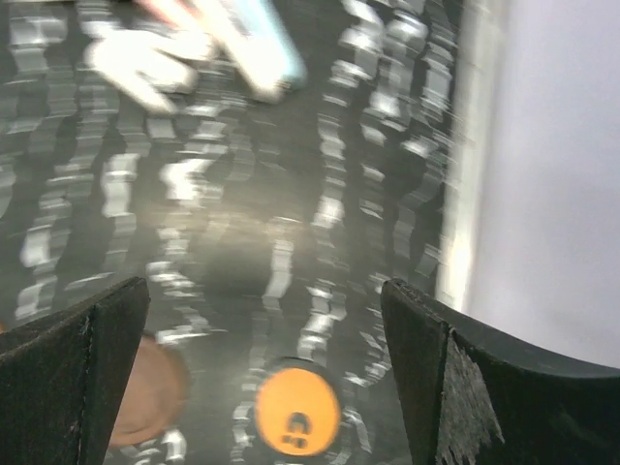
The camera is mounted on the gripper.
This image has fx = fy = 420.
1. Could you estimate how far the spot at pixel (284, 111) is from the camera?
about 14.3 inches
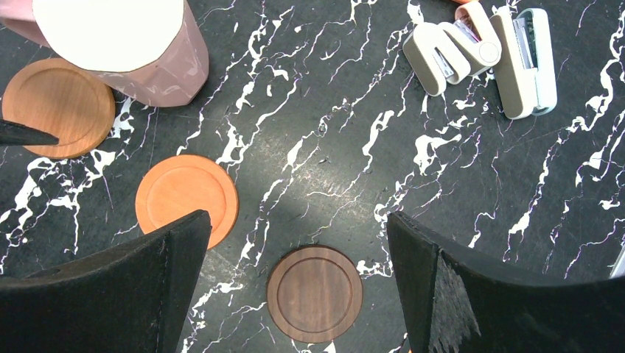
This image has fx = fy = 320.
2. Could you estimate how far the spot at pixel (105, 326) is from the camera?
about 2.9 inches
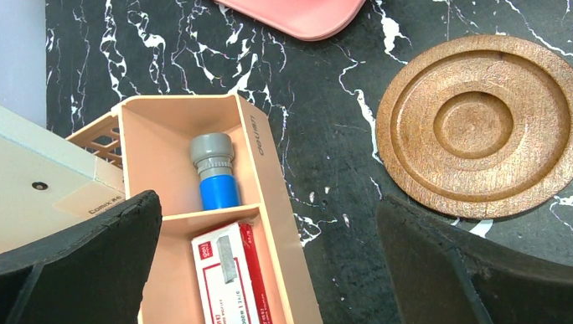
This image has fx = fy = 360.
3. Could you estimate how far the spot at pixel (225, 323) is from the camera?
about 8.4 inches
